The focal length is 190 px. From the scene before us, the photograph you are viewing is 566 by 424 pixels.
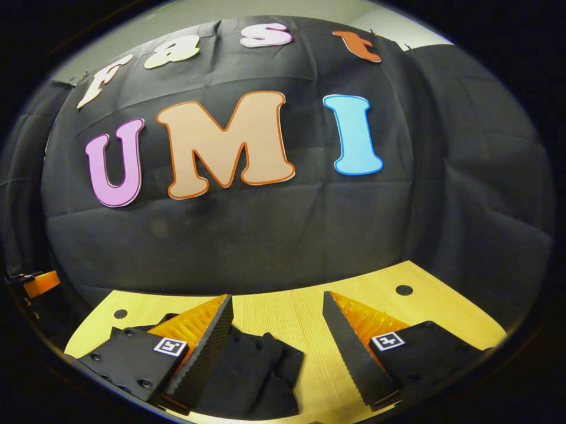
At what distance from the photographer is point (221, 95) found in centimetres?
42.7

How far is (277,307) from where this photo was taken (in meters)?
0.449

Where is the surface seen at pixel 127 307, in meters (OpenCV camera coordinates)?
(-0.492, 0.327, 0.386)

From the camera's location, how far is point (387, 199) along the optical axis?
21.59 inches

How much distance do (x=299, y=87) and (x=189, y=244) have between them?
23.83 inches

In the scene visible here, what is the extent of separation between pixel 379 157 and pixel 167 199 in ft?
2.055

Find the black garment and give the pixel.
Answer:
[251, 377]

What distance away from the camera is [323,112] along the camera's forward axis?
478 millimetres

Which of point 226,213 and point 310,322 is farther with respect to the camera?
point 226,213

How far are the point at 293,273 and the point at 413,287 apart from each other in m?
0.377

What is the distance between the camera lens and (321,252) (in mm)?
556

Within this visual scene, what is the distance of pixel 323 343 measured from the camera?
0.300 meters

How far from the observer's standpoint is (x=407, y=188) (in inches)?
21.70

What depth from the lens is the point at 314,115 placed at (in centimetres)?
47.7

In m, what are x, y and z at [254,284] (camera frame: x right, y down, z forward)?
(-0.085, 0.249, 0.549)

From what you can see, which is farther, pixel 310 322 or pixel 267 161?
pixel 267 161

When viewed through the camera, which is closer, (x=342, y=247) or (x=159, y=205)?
(x=159, y=205)

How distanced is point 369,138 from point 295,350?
0.644m
